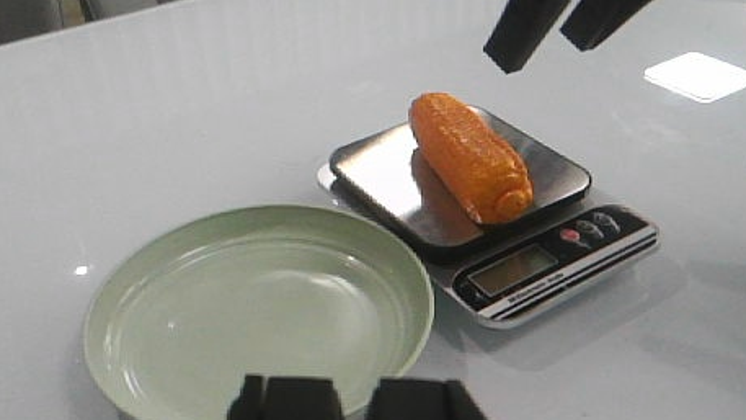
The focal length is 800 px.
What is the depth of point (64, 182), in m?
0.63
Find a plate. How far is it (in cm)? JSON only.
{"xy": [255, 290], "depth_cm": 49.8}
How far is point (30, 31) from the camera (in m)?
1.02
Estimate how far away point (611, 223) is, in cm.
51.2
